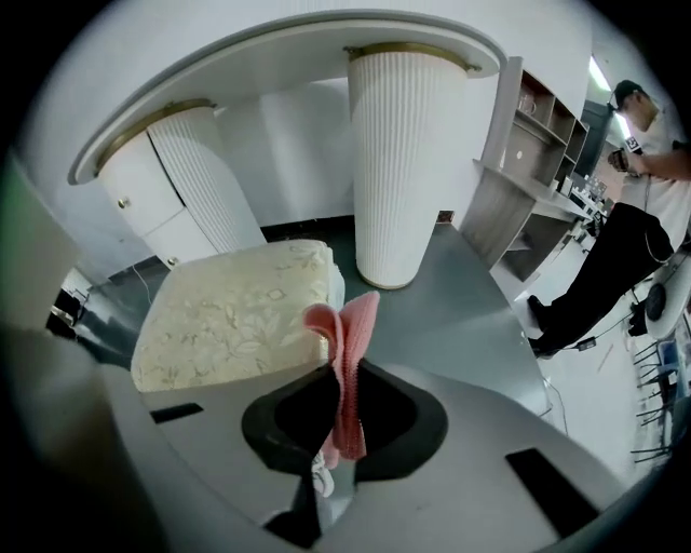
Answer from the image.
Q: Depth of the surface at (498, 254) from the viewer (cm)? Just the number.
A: 65.2
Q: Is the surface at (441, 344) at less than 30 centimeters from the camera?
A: no
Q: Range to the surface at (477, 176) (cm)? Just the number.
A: 69.9
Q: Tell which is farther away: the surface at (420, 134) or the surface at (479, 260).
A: surface at (479, 260)
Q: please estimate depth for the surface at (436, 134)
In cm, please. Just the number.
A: 24.3
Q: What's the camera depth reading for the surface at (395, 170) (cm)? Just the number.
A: 32.0
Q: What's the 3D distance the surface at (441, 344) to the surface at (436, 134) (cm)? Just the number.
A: 60.2
